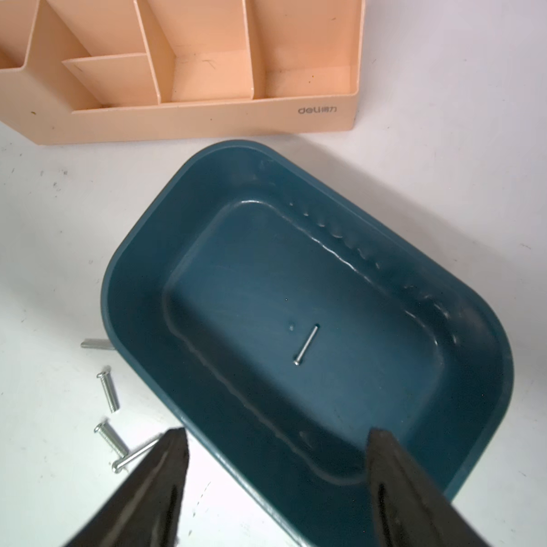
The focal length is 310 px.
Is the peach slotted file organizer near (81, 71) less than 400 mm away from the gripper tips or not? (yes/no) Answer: Yes.
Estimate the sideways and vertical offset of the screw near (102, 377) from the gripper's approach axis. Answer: Left by 14.7 cm; down by 10.8 cm.
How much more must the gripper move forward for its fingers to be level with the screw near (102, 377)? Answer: Around 13.7 cm.
